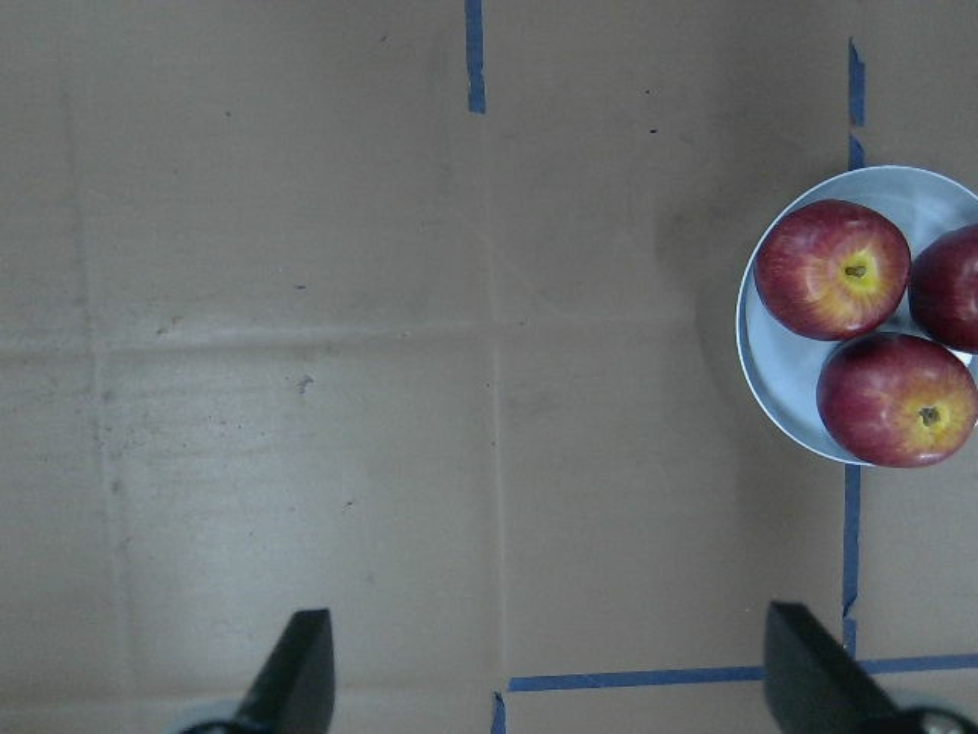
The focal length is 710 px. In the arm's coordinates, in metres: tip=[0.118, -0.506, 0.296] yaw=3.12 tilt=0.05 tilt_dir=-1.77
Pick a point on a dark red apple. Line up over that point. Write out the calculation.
Dark red apple: pixel (945, 268)
Where the gripper would land: (509, 439)
Gap right in the picture: about 0.246 m
Gap up in the picture: about 0.100 m
Picture right, in the arm's axes = (cos(yaw), sin(yaw)) = (cos(3.12), sin(3.12)) = (-1.000, 0.022)
Picture up, in the arm's axes = (-sin(yaw), cos(yaw)) = (-0.022, -1.000)
Move = gap right * picture right + gap up * picture up = 0.246 * (-1.000, 0.022) + 0.100 * (-0.022, -1.000) = (-0.248, -0.095) m
Target = tip + move = (0.118, -0.506) + (-0.248, -0.095) = (-0.130, -0.601) m
Distance to move = sqrt((-0.248)^2 + (-0.095)^2) = 0.266 m
Lined up before moving (within 0.02 m)? 0.266 >= 0.02, so no
